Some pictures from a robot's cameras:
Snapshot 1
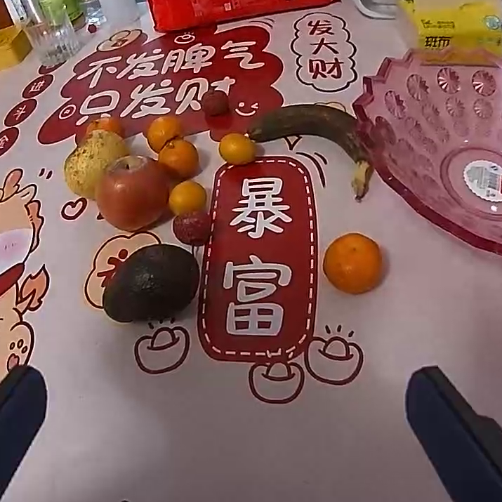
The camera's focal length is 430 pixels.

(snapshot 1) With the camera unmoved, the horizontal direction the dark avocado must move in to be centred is right.
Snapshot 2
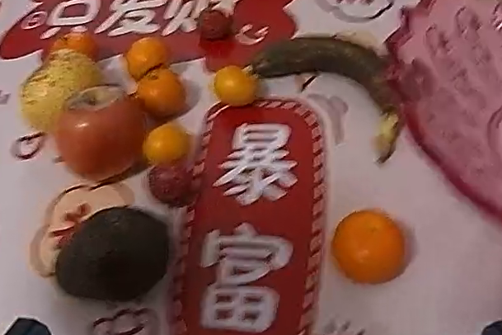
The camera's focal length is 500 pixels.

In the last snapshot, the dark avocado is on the left.
